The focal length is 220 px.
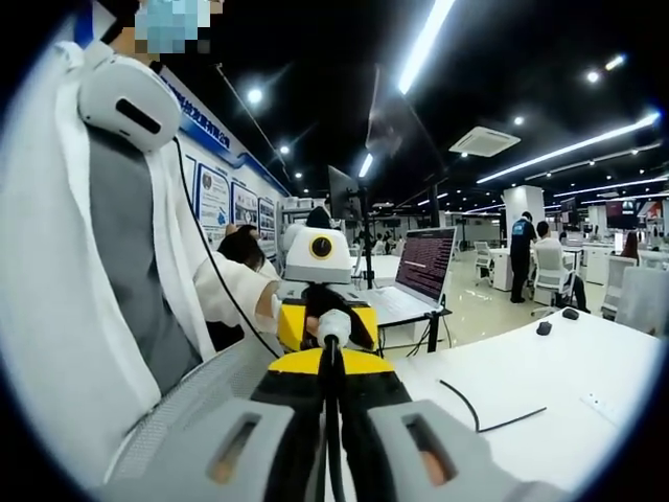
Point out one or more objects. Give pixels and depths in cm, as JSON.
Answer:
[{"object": "gland", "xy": [332, 327], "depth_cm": 12.9}]

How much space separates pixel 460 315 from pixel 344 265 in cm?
300.0

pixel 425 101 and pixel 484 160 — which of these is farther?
pixel 484 160

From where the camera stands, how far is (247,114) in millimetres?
2414

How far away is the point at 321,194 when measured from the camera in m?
5.024

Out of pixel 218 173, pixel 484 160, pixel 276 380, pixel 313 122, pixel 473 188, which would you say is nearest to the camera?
pixel 276 380

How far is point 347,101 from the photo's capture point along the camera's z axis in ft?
7.822

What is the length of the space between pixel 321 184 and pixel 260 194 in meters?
1.780

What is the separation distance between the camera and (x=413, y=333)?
1.996 metres

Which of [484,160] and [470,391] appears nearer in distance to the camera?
[470,391]

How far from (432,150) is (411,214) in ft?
14.843

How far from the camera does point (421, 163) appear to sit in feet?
1.744

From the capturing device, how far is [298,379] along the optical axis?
0.257 feet

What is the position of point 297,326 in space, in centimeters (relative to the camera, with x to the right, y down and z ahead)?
(-2.9, 5.8, 16.2)

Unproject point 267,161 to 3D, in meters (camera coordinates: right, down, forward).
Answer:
(-1.204, -1.607, 3.557)

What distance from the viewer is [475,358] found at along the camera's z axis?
0.507 meters

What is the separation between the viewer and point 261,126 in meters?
2.783

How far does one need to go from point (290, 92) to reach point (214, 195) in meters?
1.538
